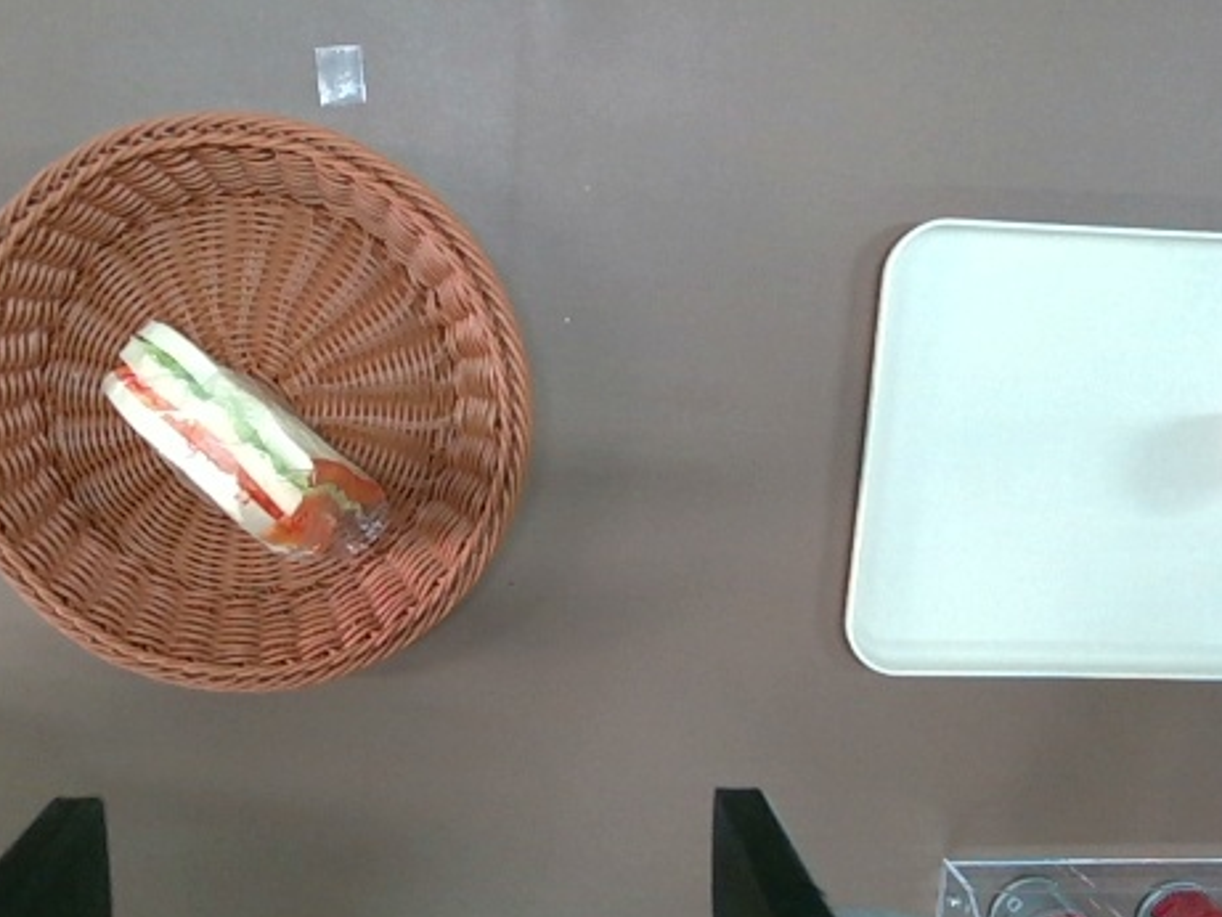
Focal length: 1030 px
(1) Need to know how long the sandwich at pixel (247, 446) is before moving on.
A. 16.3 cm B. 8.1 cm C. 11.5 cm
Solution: A.
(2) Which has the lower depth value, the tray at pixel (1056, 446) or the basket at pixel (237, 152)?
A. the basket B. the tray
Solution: A.
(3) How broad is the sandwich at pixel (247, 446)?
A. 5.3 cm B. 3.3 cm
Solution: A.
